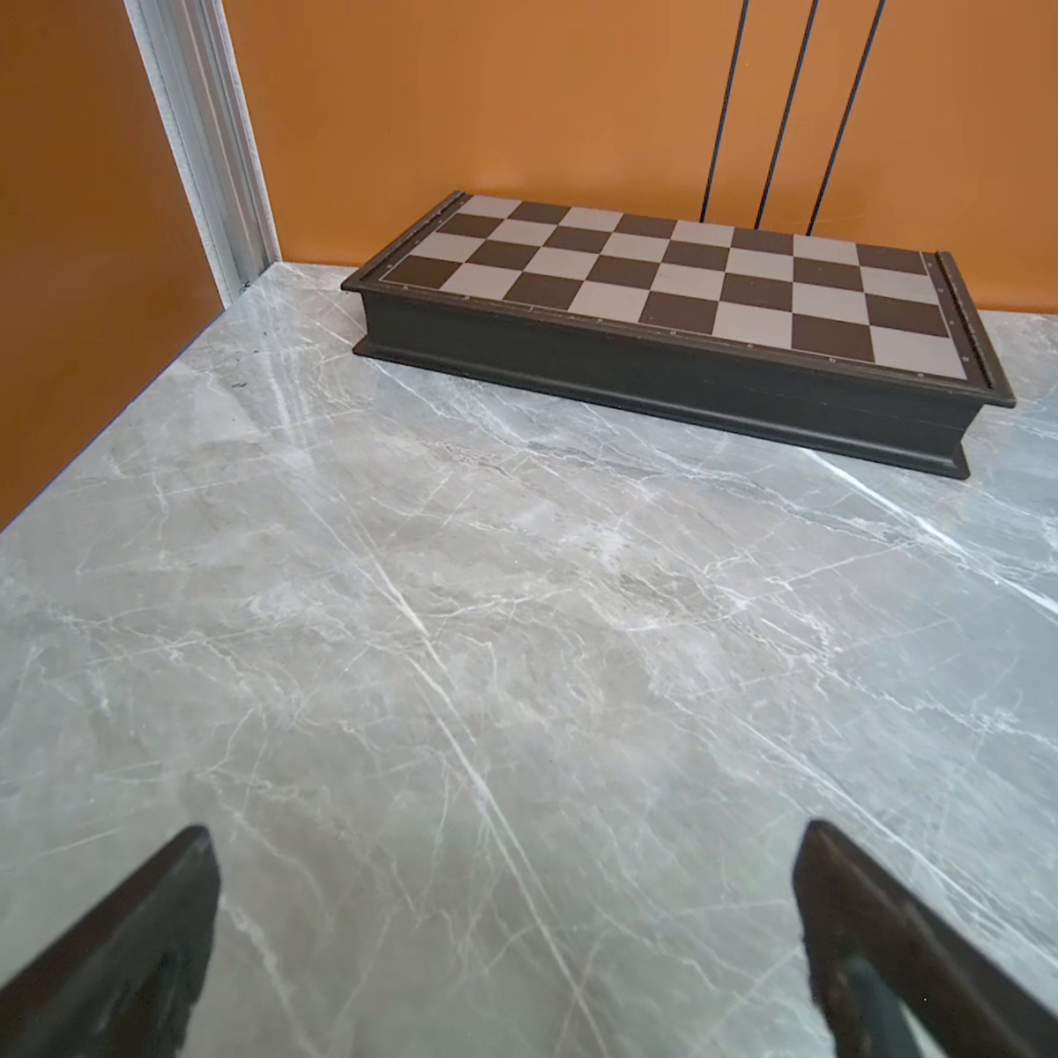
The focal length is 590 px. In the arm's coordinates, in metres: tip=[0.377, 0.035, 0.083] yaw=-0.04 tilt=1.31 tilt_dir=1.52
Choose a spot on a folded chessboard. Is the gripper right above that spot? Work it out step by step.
Folded chessboard: at (673, 302)
Going straight down, the gripper lands at: (505, 975)
Gap right in the picture ~ 0.084 m
Gap up in the picture ~ 0.261 m
Picture right, in the arm's axes = (cos(yaw), sin(yaw)) = (cos(-0.04), sin(-0.04)) = (0.999, -0.040)
Picture up, in the arm's axes = (-sin(yaw), cos(yaw)) = (0.040, 0.999)
Move = gap right * picture right + gap up * picture up = 0.084 * (0.999, -0.040) + 0.261 * (0.040, 0.999) = (0.094, 0.257) m
New position = tip + move = (0.377, 0.035) + (0.094, 0.257) = (0.471, 0.292) m
Length of the move = sqrt(0.094**2 + 0.257**2) = 0.274 m
Lined up (within 0.02 m)? 0.274 >= 0.02, so no
